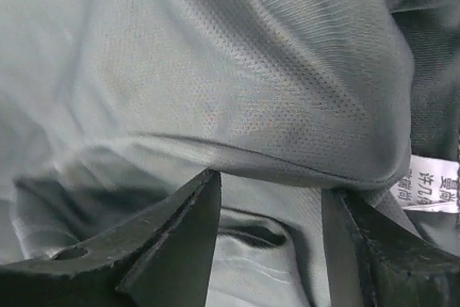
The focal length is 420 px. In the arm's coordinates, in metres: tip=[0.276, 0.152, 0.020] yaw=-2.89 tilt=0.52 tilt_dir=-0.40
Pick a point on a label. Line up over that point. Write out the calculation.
Label: at (428, 189)
Where the gripper would land: (269, 177)
Error right in the picture ~ 0.052 m
Error up in the picture ~ 0.009 m, ignoring height (the point only appears below the landing spot because of the viewpoint)
Picture right, in the arm's axes = (cos(yaw), sin(yaw)) = (cos(-2.89), sin(-2.89)) = (-0.969, -0.249)
Picture up, in the arm's axes = (-sin(yaw), cos(yaw)) = (0.249, -0.969)
Move = error right * picture right + error up * picture up = 0.052 * (-0.969, -0.249) + 0.009 * (0.249, -0.969) = (-0.048, -0.022) m
Target = tip + move = (0.276, 0.152) + (-0.048, -0.022) = (0.228, 0.130) m
Length of the move = sqrt((-0.048)**2 + (-0.022)**2) = 0.053 m
Already lined up (within 0.02 m)? 0.053 >= 0.02, so no
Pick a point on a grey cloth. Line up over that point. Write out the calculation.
Grey cloth: at (279, 43)
Where the gripper would land: (269, 177)
Error right in the picture ~ 0.007 m
Error up in the picture ~ 0.054 m
Picture right, in the arm's axes = (cos(yaw), sin(yaw)) = (cos(-2.89), sin(-2.89)) = (-0.969, -0.249)
Picture up, in the arm's axes = (-sin(yaw), cos(yaw)) = (0.249, -0.969)
Move = error right * picture right + error up * picture up = 0.007 * (-0.969, -0.249) + 0.054 * (0.249, -0.969) = (0.007, -0.054) m
Target = tip + move = (0.276, 0.152) + (0.007, -0.054) = (0.283, 0.098) m
Length of the move = sqrt(0.007**2 + (-0.054)**2) = 0.054 m
Already lined up (within 0.02 m)? 0.054 >= 0.02, so no
